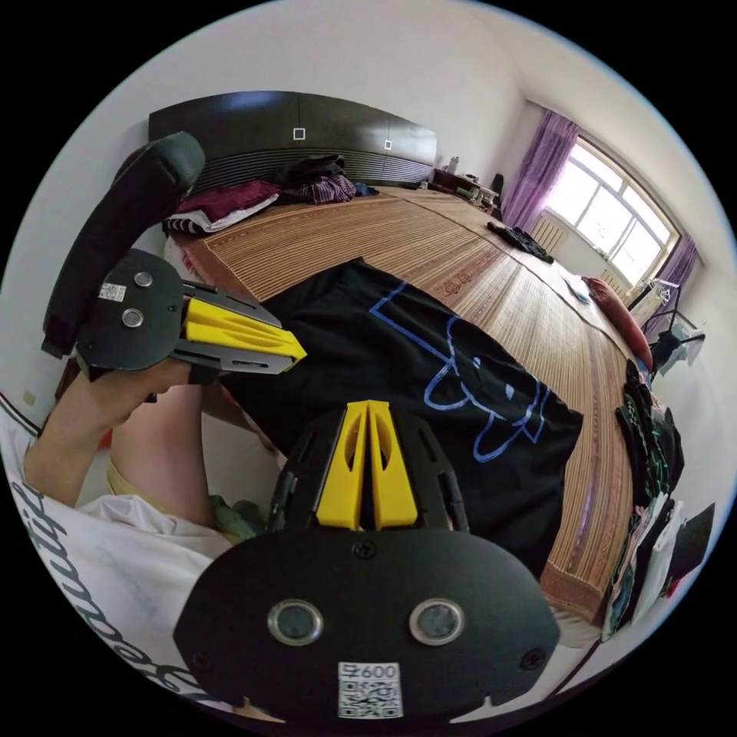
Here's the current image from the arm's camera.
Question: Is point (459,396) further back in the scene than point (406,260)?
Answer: no

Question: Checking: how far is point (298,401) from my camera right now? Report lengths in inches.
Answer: 12.6 inches

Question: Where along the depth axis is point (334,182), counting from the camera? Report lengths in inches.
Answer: 32.1 inches

